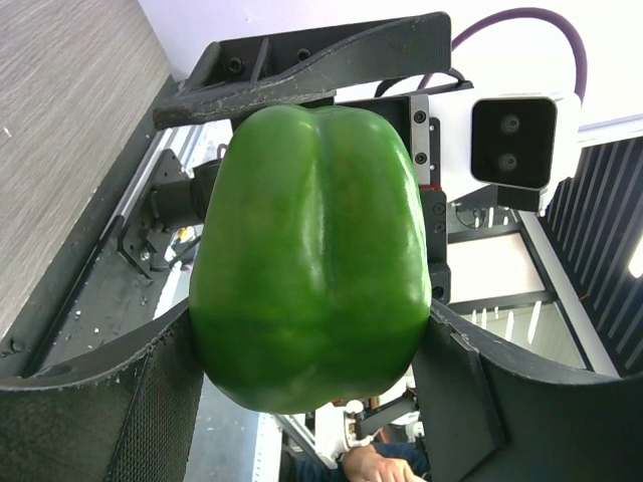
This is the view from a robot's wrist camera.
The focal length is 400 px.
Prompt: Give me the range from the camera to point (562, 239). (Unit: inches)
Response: 160.7 in

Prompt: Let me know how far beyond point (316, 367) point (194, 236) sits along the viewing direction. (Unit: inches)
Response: 19.9 in

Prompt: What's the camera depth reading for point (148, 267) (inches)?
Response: 18.9 in

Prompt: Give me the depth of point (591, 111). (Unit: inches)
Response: 30.0 in

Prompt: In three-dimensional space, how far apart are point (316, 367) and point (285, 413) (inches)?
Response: 0.8 in

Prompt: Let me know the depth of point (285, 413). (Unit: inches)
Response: 4.3 in

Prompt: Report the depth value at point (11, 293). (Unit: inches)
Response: 12.4 in

